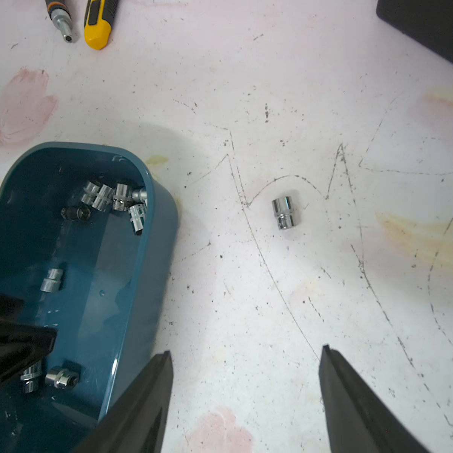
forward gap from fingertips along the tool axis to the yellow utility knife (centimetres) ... 32.4
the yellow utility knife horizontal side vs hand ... left
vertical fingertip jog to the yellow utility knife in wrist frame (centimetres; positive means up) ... 15.9
